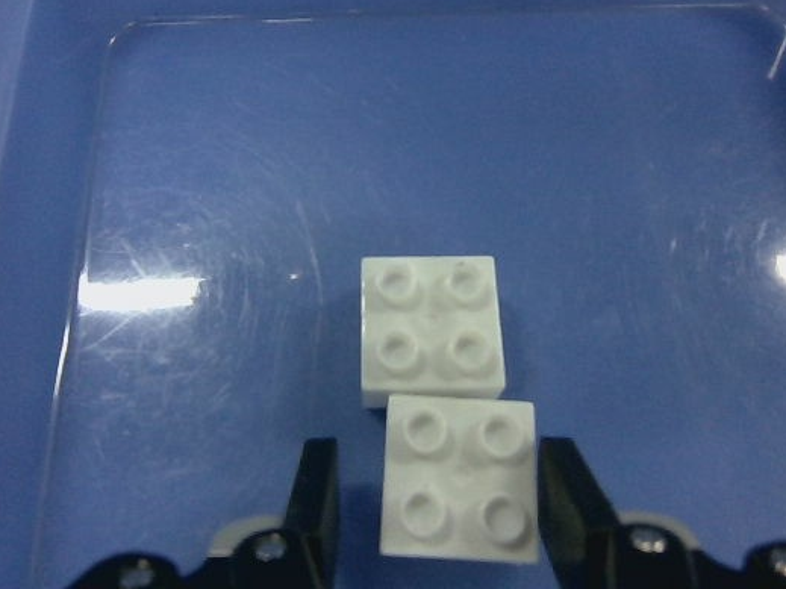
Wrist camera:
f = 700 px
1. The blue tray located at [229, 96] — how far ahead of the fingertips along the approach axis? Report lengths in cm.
~6.2 cm.
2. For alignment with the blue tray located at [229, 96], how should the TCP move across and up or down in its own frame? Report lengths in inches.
2.3 in to the left, 3.6 in up.
